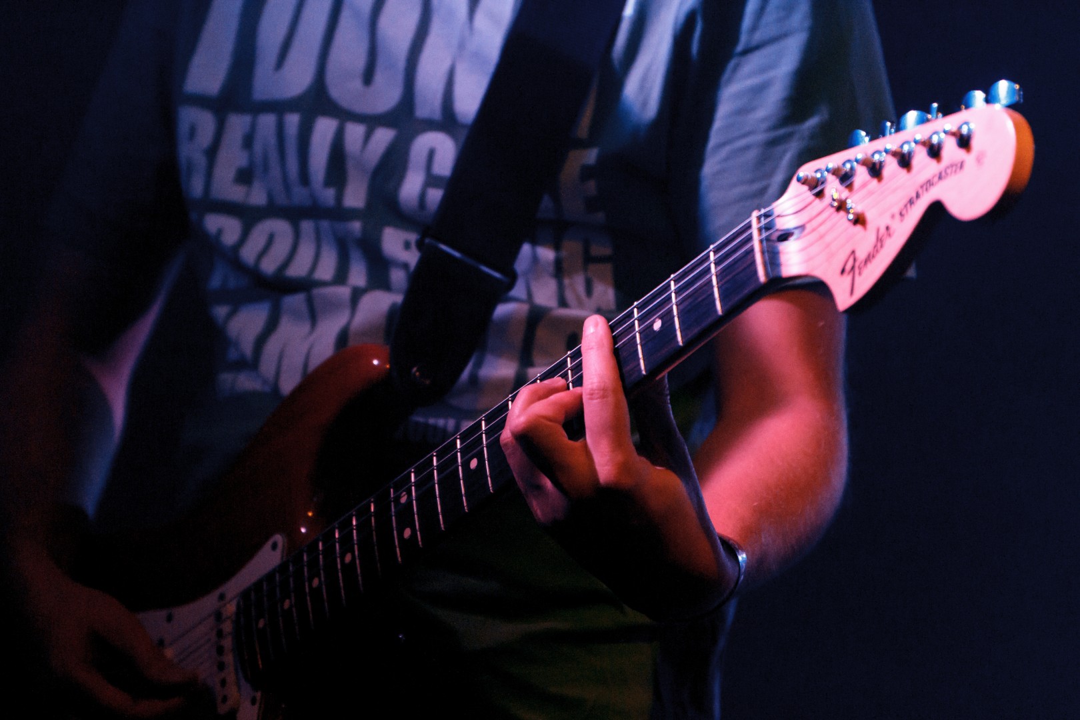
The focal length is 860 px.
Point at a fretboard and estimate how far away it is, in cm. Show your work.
Location: (473, 465)
Endpoints: (240, 647), (754, 254)
Apparent size = sqrt((754 - 240)^2 + (647 - 254)^2) = 647 px
Real size ≈ 44.3 cm
Distance from the camera = focal length * real size / apparent size = 860 * 44.3 / 647 = 58.9 cm
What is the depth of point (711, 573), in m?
0.489
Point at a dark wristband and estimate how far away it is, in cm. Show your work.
Location: (742, 565)
Endpoints: (733, 540), (733, 596)
Apparent size = 596 - 540 = 56 px
Real size ≈ 3.5 cm
Distance from the camera = focal length * real size / apparent size = 860 * 3.5 / 56 = 53.8 cm
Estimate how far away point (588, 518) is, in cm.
48.2
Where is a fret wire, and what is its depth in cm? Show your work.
Location: (323, 580)
Endpoints: (320, 538), (327, 617)
Apparent size = sqrt((327 - 320)^2 + (617 - 538)^2) = 79 px
Real size ≈ 5.8 cm
Distance from the camera = focal length * real size / apparent size = 860 * 5.8 / 79 = 63.1 cm
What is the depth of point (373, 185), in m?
0.772
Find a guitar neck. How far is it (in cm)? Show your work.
Location: (658, 335)
Endpoints: (237, 626), (1014, 113)
Apparent size = sqrt((1014 - 237)^2 + (626 - 113)^2) = 931 px
Real size ≈ 49.9 cm
Distance from the camera = focal length * real size / apparent size = 860 * 49.9 / 931 = 46.1 cm
